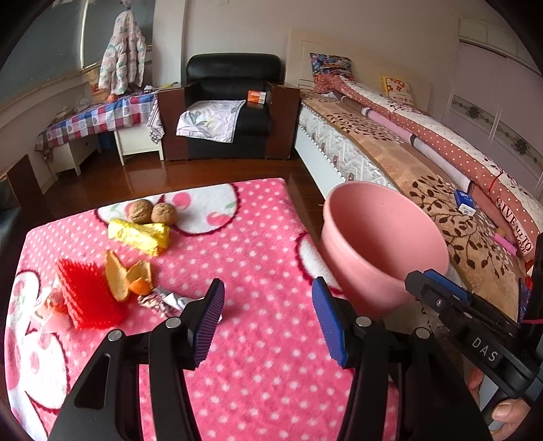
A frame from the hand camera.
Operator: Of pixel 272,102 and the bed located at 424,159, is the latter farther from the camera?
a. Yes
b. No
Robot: b.
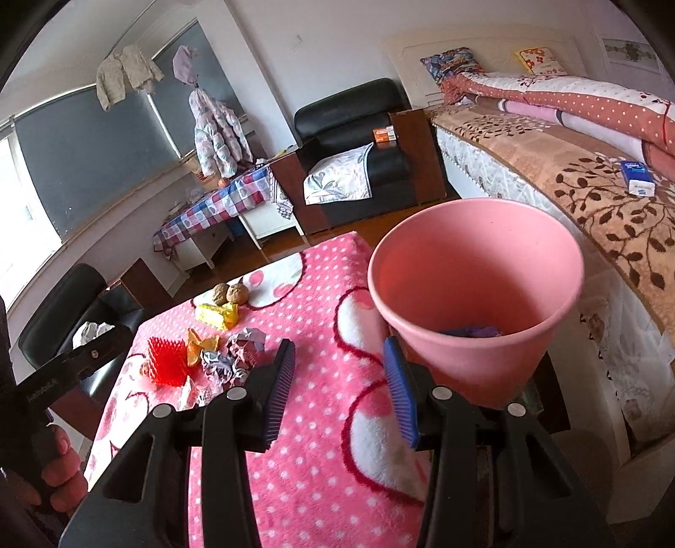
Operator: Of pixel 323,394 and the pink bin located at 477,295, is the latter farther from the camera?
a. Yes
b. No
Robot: a.
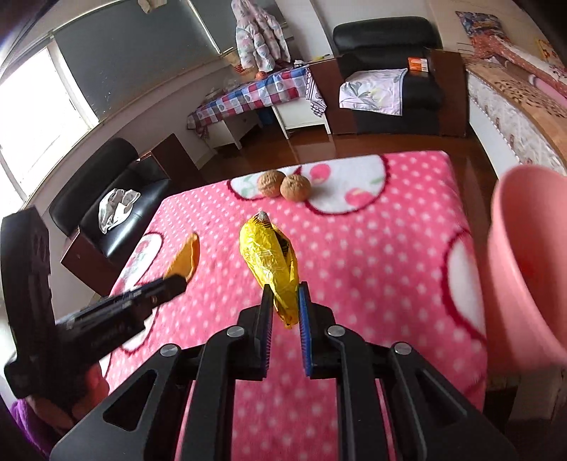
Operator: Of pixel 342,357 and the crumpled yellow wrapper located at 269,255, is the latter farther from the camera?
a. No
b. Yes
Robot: b.
